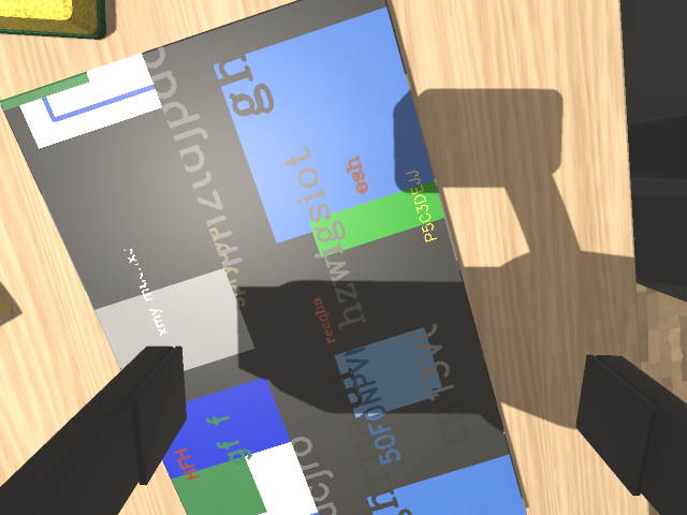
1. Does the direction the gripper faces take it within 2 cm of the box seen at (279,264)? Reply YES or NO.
NO
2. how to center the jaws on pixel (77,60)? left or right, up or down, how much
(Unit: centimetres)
11.4 cm left / 9.2 cm up
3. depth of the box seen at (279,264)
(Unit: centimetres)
16.4 cm
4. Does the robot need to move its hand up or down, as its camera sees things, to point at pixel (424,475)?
down
